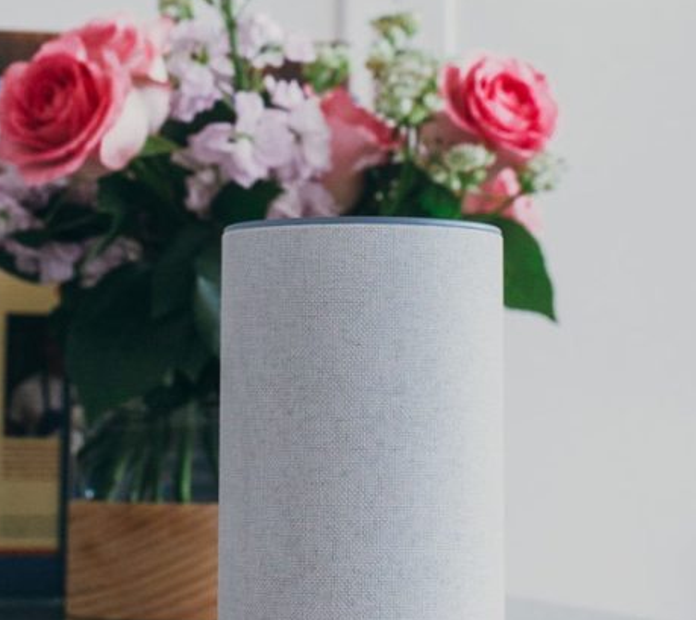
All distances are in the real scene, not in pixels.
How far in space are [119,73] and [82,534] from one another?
11.2 inches

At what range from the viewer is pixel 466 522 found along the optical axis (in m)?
0.66

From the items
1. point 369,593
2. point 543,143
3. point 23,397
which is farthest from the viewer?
point 23,397

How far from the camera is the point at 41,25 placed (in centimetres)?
145

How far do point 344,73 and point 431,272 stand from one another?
17.8 inches

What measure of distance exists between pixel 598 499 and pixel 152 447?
51 cm

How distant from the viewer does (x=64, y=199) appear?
3.70 ft

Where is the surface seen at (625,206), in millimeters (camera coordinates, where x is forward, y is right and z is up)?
(1552, 221, 82)

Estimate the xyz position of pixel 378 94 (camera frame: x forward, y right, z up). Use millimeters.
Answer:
(1064, 17, 118)

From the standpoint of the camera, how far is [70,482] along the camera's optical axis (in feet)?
4.19

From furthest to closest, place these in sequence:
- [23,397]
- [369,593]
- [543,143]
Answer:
[23,397]
[543,143]
[369,593]

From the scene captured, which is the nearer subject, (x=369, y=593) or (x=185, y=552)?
(x=369, y=593)

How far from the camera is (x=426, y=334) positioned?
0.66 metres

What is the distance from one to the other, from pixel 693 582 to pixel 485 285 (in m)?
0.95

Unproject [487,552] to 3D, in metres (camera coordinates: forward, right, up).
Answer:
(0.67, 0.05, -0.08)

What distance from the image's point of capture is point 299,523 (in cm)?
66

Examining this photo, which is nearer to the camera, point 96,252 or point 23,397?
point 96,252

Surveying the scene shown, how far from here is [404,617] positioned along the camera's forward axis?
2.14 feet

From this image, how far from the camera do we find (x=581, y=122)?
1.55 metres

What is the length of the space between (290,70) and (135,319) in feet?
1.10

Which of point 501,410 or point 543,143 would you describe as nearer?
point 501,410

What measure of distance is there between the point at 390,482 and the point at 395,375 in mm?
36

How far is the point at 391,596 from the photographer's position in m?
0.65
